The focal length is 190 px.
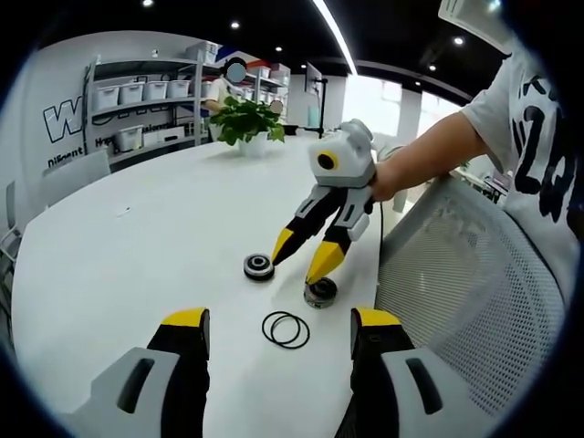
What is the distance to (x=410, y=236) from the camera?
0.304 metres

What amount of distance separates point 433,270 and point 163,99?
251.8 cm

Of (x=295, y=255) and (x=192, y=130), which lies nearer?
(x=295, y=255)

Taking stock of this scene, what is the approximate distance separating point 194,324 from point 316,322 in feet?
0.546

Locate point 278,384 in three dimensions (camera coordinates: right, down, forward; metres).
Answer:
(-0.010, 0.159, 0.142)

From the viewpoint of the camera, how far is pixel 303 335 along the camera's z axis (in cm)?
19.5

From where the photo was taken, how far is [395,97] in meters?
3.907

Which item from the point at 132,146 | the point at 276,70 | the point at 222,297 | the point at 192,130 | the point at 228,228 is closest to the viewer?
the point at 222,297

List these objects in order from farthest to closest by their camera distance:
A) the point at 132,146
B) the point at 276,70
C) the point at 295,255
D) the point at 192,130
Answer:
the point at 276,70
the point at 192,130
the point at 132,146
the point at 295,255

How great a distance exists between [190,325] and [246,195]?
1.440 feet

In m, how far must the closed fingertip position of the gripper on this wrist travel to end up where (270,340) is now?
0.103

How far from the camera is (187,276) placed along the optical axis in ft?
0.823

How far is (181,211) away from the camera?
41.0 centimetres

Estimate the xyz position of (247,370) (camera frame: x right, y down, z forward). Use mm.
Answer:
(-42, 151, 152)

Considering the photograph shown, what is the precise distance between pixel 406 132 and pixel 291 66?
375.8 cm

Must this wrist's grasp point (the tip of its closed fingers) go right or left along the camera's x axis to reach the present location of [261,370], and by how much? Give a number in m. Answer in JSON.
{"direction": "left", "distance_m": 0.032}

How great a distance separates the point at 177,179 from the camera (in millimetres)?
599

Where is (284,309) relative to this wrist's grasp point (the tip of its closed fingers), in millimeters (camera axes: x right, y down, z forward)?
(-10, 49, 109)

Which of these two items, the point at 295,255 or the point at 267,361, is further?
the point at 295,255

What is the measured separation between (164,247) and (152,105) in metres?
2.308

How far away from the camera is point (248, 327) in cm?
19.8

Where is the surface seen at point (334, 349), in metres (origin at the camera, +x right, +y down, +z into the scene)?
(0.050, 0.141, 0.178)

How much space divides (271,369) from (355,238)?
0.168 metres

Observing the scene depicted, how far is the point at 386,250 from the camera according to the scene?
34.7 cm

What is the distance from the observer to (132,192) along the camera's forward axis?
19.37 inches

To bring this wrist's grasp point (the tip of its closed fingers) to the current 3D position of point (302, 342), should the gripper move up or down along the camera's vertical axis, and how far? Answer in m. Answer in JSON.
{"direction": "down", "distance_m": 0.075}
